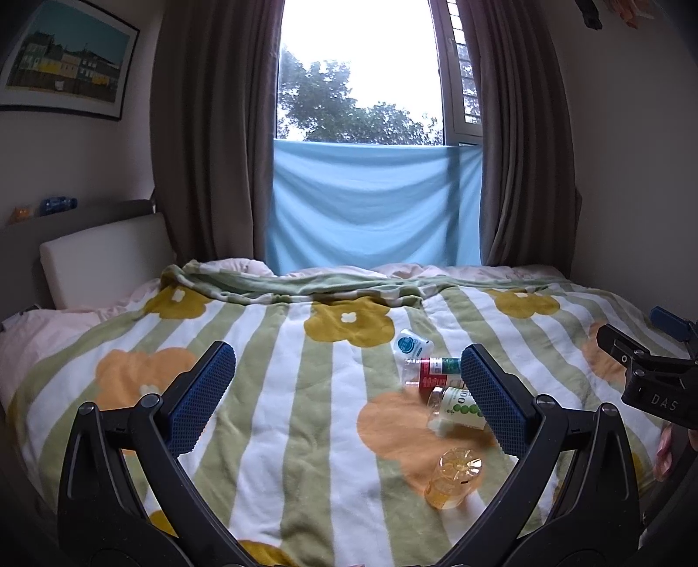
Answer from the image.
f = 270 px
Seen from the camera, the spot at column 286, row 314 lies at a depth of 74 cm.
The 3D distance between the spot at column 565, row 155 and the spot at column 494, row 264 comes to 73 cm.
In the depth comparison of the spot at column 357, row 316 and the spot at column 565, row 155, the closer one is the spot at column 357, row 316.
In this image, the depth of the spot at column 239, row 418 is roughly 39 cm.
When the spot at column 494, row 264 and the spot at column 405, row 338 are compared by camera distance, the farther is the spot at column 494, row 264.
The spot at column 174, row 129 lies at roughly 89 cm from the camera.
